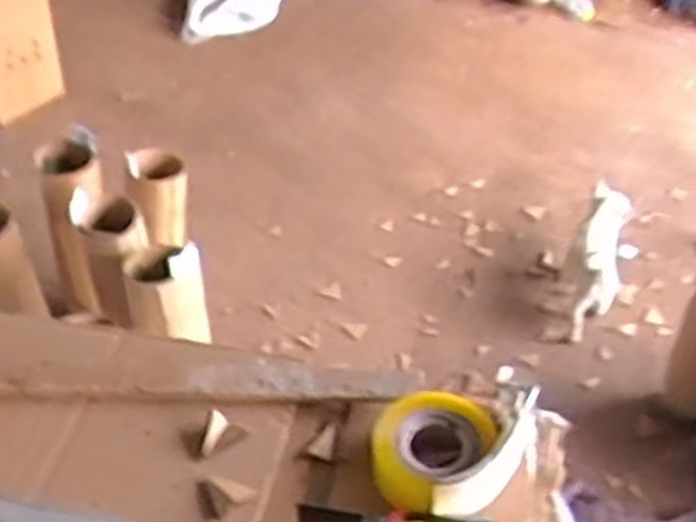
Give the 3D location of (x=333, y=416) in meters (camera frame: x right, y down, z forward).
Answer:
(-0.015, 0.163, 0.993)

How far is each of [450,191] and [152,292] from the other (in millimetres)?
1072

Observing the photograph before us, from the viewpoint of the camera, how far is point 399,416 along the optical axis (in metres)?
0.956

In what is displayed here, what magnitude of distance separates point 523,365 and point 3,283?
107.1 centimetres

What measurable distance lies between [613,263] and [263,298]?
82.4 cm

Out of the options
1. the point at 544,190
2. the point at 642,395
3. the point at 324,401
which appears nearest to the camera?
the point at 324,401

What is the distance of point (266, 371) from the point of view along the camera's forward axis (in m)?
1.012

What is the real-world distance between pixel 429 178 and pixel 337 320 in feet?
2.183

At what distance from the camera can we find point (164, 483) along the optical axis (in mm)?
927

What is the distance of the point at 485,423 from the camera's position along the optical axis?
0.953m

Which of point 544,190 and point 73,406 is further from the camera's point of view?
point 544,190

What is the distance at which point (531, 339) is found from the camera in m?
2.173

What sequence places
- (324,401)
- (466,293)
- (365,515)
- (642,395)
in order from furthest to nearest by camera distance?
(466,293), (642,395), (324,401), (365,515)

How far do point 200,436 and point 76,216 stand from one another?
36.06 inches

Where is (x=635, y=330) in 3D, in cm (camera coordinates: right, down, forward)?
(65.5, 15.8, 213.5)

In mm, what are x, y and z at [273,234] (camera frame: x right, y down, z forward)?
(-188, -68, 2400)

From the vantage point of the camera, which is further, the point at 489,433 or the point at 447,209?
the point at 447,209

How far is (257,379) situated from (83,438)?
0.184 metres

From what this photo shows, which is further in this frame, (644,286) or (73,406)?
(644,286)

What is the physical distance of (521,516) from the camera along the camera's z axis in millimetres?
930

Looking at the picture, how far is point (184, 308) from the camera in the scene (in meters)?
1.712

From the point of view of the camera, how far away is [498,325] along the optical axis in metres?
2.175

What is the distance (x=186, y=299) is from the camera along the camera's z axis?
1.702 m
